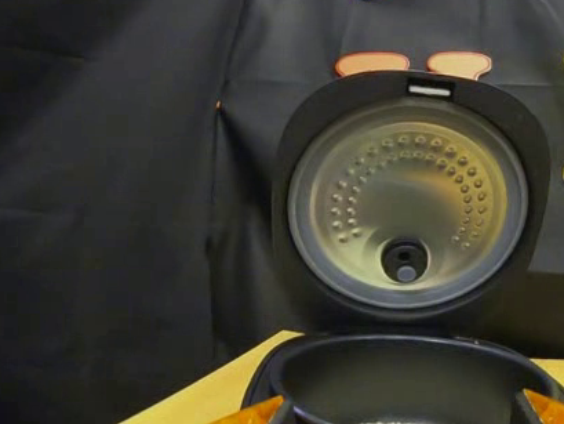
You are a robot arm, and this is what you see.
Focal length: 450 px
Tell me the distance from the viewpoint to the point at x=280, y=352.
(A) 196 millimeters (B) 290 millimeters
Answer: (B)
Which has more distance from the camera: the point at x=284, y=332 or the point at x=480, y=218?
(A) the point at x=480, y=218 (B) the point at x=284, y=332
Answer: (B)
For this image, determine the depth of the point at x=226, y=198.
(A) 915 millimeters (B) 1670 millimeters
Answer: (A)
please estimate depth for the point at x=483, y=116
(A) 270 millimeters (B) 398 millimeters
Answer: (A)
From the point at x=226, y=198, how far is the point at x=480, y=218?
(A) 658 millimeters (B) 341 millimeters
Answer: (A)
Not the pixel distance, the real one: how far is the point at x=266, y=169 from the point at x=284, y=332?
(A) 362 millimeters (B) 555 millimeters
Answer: (A)
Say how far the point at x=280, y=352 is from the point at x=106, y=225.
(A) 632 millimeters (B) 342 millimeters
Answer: (A)
